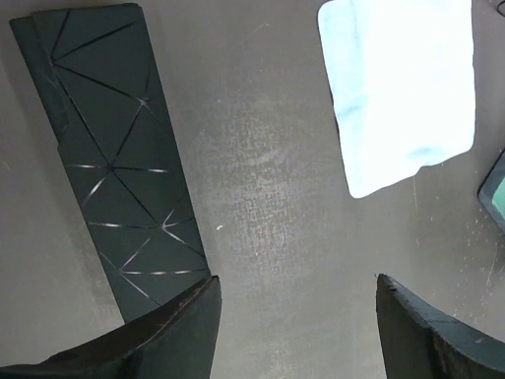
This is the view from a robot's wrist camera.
Query: Where does the light blue cloth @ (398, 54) sit laterally compared with the fingertips? Answer in a sentence.
Result: Taken left-right from the claw, the light blue cloth is located 7.3 cm to the right.
Query: Does the TCP fall short of the light blue cloth after 9 cm along its heading? (Y/N)
Result: Y.
